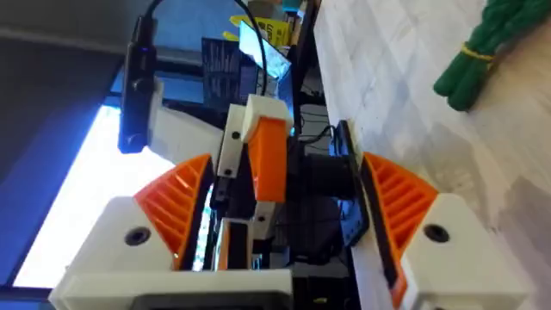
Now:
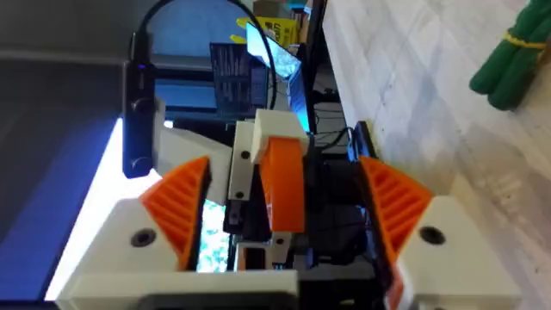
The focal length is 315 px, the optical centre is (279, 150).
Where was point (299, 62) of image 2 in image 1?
[289, 63]
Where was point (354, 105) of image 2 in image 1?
[337, 105]
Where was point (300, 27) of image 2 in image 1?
[292, 30]
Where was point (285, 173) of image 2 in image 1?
[270, 150]
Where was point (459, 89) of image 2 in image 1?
[427, 92]
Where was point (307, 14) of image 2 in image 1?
[300, 18]
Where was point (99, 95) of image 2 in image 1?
[84, 81]
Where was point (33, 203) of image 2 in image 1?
[6, 187]
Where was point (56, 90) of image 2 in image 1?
[39, 73]
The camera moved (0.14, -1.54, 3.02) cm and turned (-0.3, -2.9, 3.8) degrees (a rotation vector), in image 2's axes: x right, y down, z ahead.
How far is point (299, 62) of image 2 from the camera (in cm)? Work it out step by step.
In image 1: (289, 63)
Lens distortion: small
With the camera's turn undone = (289, 63) rotated by (0.3, 2.9, -3.8) degrees = (299, 60)
Disparity in y = 60 - 62 = -2 px, too small to triangulate
Depth by eye ≈ 104.5 cm
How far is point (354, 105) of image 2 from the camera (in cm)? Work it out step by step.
In image 1: (337, 105)
Lens distortion: small
With the camera's turn undone = (337, 105) rotated by (0.3, 2.9, -3.8) degrees = (350, 99)
Disparity in y = 99 - 105 = -6 px, too small to triangulate
Depth by eye ≈ 55.5 cm
